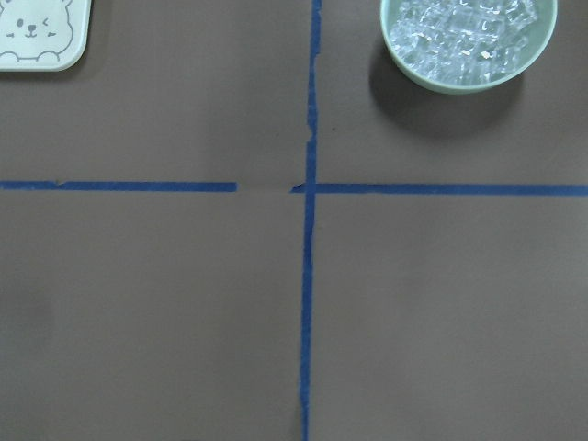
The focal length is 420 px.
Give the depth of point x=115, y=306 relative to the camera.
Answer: 42 cm
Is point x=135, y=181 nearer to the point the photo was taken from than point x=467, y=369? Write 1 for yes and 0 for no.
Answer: 0
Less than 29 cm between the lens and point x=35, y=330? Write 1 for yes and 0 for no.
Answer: 0
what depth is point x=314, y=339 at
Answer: 39 cm
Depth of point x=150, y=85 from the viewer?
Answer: 44 cm
